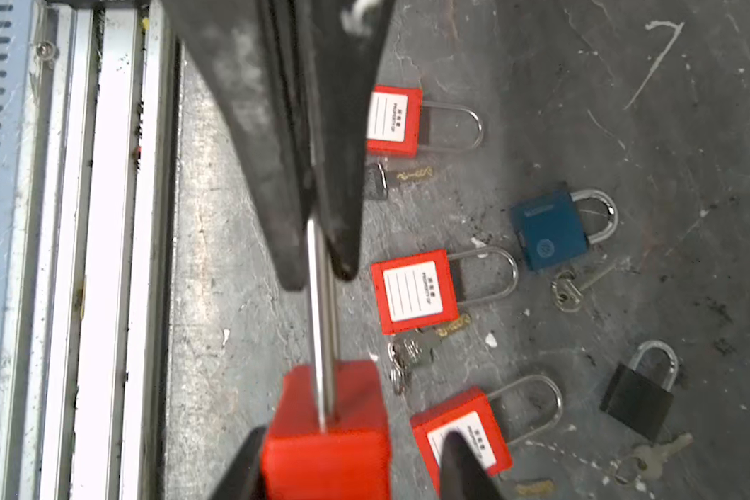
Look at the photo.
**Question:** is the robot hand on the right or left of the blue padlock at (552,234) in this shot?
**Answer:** Left

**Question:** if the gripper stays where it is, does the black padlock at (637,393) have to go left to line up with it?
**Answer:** Yes

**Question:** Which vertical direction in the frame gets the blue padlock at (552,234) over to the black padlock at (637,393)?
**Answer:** Down

